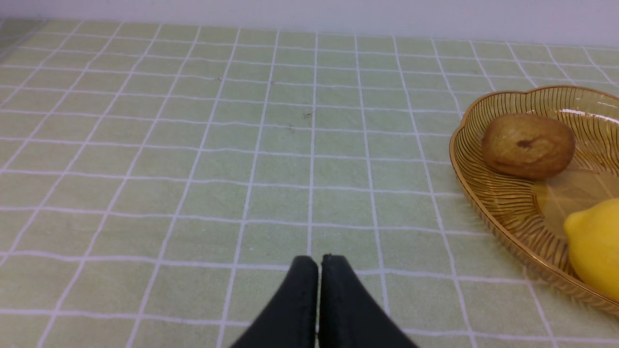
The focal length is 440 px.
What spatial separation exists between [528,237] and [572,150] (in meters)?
0.079

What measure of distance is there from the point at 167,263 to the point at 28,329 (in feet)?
0.262

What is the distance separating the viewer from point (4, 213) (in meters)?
0.300

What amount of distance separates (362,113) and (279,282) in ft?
0.681

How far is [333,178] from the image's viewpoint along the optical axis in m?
0.349

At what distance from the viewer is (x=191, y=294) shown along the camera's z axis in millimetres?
263

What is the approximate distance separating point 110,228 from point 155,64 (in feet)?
0.764

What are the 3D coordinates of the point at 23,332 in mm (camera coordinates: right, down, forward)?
(-157, 83, 238)

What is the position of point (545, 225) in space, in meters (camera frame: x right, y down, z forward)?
(0.175, 0.035, 0.328)

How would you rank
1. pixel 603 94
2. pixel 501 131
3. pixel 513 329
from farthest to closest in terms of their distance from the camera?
pixel 603 94, pixel 501 131, pixel 513 329

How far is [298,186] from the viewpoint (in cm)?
33.9

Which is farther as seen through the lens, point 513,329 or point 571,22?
point 571,22

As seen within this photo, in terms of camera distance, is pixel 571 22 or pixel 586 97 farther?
pixel 571 22

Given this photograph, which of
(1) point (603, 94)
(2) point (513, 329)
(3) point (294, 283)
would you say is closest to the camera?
(3) point (294, 283)

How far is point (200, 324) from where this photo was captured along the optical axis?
24.9 cm

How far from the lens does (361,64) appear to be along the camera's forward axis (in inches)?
19.54

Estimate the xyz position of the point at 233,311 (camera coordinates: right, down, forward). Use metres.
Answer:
(-0.045, 0.078, 0.256)

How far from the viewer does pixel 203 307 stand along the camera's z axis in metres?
0.257

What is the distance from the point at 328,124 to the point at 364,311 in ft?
1.077

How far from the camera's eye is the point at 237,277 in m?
0.274

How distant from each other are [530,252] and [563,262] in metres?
0.063

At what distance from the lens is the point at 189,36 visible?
1.713ft

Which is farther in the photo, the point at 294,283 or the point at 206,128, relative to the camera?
the point at 206,128
